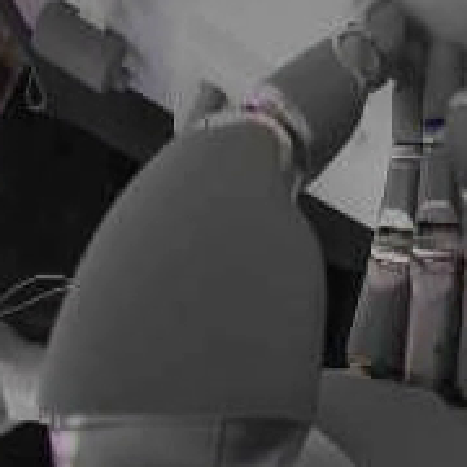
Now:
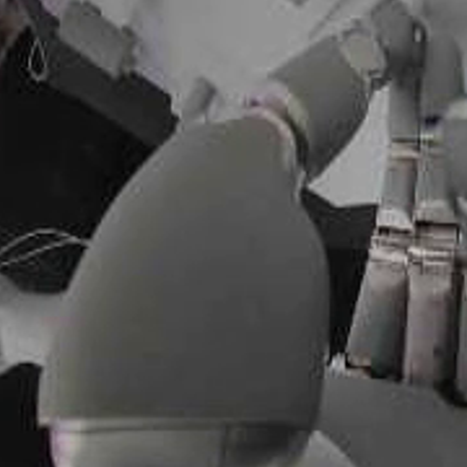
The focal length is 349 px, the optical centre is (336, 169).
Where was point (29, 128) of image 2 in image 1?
[32, 163]
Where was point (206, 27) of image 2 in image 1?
[209, 12]
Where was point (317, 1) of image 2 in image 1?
out of view
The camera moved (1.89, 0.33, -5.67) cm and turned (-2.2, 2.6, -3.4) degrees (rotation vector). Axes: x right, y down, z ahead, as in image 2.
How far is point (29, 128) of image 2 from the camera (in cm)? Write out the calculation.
In image 1: (32, 163)
Lens distortion: too large to triangulate
Depth by eye ≈ 57.8 cm
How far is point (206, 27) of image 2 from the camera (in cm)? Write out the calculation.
In image 1: (209, 12)
Lens distortion: too large to triangulate
Depth by eye ≈ 19.9 cm
